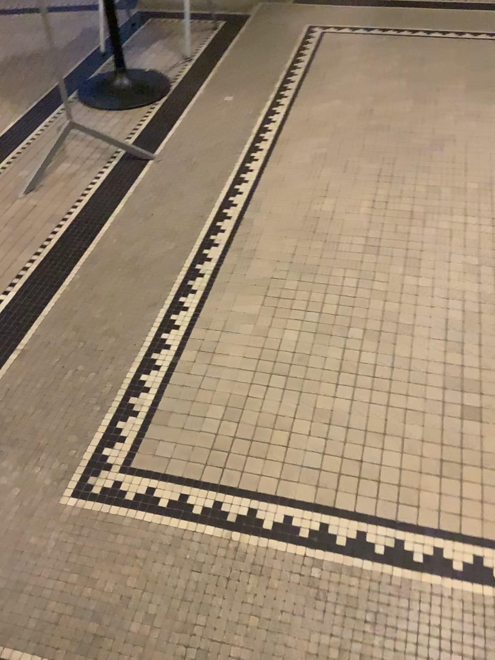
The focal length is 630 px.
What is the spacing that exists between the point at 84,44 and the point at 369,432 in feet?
9.41

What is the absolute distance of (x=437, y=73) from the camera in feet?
9.69

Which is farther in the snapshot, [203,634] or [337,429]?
[337,429]

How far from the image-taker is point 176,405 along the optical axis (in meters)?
1.58

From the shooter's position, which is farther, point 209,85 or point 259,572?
point 209,85

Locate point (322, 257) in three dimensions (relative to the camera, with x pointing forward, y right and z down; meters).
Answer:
(1.98, 0.24, -0.23)

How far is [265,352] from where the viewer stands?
1.70m

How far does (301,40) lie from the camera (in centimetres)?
331

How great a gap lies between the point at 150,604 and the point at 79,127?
2006 mm

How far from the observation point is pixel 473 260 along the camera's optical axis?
1941 millimetres

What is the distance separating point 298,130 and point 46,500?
1.84m

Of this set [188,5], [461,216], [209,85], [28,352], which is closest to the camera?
[28,352]

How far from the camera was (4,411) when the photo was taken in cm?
158

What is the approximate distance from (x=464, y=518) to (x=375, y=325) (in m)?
0.61

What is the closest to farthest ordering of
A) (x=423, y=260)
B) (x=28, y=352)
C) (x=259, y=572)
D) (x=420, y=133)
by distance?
(x=259, y=572)
(x=28, y=352)
(x=423, y=260)
(x=420, y=133)

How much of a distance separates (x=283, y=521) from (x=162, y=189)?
1.41 m

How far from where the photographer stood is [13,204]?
7.51 ft

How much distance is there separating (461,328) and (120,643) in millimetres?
1159

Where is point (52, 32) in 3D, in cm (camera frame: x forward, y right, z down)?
(356, -110, -168)

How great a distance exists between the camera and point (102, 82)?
9.89 feet

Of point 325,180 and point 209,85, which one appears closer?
point 325,180

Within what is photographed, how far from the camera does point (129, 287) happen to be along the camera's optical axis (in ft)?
6.30

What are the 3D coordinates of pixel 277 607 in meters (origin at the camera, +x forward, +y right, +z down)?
(1.20, 0.06, 0.53)
